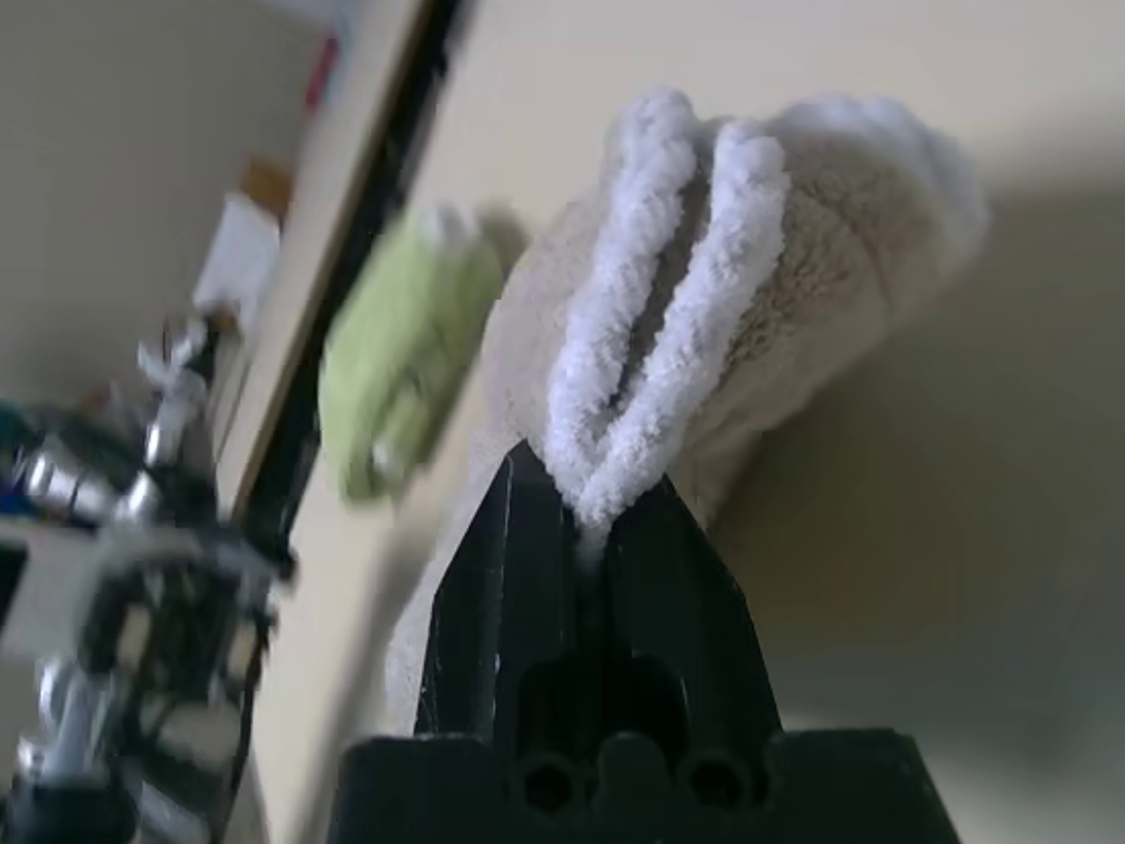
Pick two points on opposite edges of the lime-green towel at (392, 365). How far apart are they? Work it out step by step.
True span ≈ 16.4 cm
Edge pixels: (338, 486), (460, 215)
Apparent span = √((460 − 338)² + (486 − 215)²) = 297 px
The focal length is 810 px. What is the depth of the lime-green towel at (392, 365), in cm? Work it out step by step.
Depth = focal length × true span / apparent span = 810 × 16.4 / 297 = 44.7 cm
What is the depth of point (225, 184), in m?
2.147
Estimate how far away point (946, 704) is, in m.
0.149
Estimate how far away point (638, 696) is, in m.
0.080
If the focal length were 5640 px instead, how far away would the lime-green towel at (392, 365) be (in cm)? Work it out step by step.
Depth = focal length × true span / apparent span = 5640 × 16.4 / 297 = 311.4 cm
